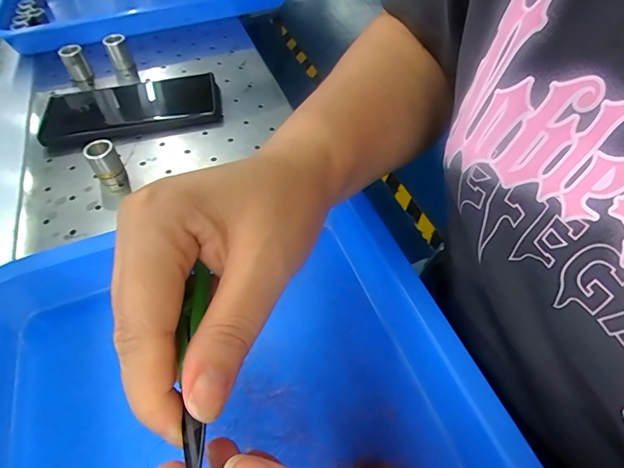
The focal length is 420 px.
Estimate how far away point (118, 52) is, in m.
0.465
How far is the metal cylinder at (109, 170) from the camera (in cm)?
34.9
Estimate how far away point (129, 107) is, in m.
0.413
